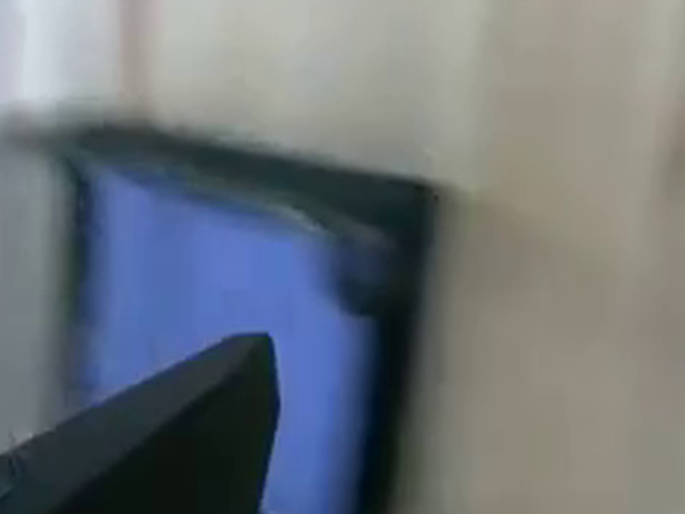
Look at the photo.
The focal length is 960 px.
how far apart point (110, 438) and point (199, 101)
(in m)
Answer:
~0.181 m
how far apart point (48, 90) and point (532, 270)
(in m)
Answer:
~0.145 m
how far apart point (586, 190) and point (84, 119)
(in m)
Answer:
~0.140 m
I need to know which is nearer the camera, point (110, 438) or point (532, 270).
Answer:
Point (110, 438)
